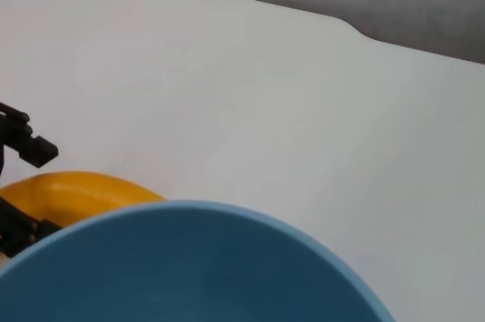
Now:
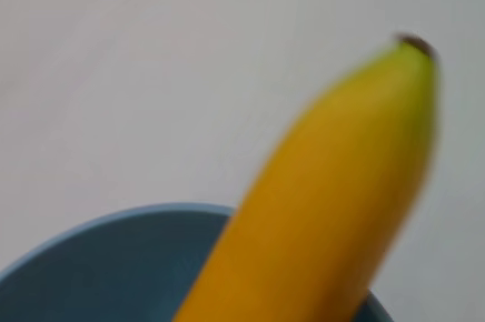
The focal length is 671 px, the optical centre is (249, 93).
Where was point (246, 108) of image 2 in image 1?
[315, 217]
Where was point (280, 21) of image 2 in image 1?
[359, 141]
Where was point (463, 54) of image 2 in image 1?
out of view
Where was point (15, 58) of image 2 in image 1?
[101, 114]
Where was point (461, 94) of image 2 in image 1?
out of view
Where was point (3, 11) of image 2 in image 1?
[98, 68]
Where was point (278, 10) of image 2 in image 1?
[358, 130]
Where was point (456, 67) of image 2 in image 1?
out of view
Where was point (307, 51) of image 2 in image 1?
[381, 177]
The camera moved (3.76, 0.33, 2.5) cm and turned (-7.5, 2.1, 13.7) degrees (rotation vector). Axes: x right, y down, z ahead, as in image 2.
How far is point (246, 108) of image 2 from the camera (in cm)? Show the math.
In image 1: (315, 217)
Lens distortion: small
With the camera's turn undone = (315, 217) rotated by (7.5, -2.1, -13.7) degrees = (306, 113)
Disparity in x = 306 - 246 = 60 px
Pixels from centre = 306 - 249 = 57 px
Depth = (focal length * move right - pixels from centre * move ahead) / disparity = (671 * 3.76 - 57 * 2.5) / 60 = (2522.96 - 142.5) / 60 = 2380.46 / 60 = 39.7 cm
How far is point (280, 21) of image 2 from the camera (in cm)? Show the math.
In image 1: (359, 141)
Lens distortion: small
With the camera's turn undone = (359, 141) rotated by (7.5, -2.1, -13.7) degrees = (332, 29)
Disparity in x = 332 - 280 = 52 px
Pixels from centre = 332 - 249 = 83 px
Depth = (focal length * move right - pixels from centre * move ahead) / disparity = (671 * 3.76 - 83 * 2.5) / 52 = (2522.96 - 207.5) / 52 = 2315.46 / 52 = 44.5 cm
